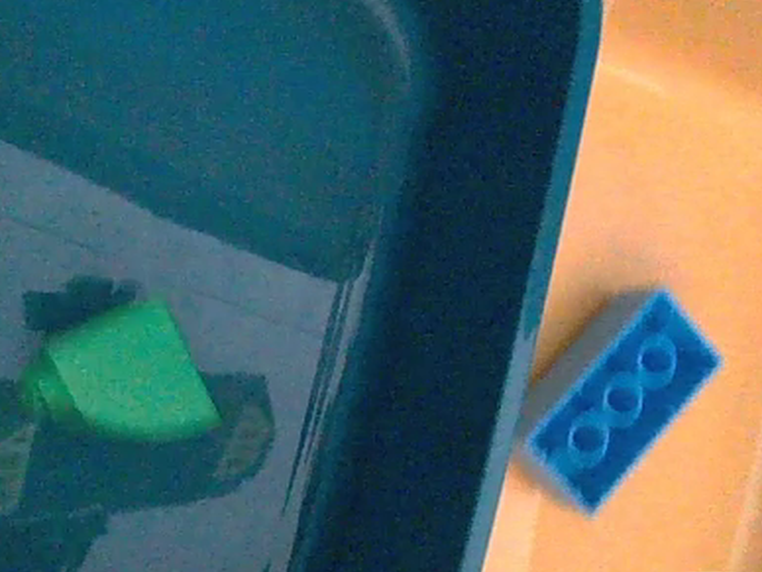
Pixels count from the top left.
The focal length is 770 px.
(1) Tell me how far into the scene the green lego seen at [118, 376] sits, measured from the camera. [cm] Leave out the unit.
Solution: 17.4
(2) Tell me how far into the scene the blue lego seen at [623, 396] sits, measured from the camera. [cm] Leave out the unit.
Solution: 22.4
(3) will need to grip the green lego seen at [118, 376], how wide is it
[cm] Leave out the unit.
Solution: 3.3
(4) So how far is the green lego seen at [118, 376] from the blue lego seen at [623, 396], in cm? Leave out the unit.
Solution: 14.7
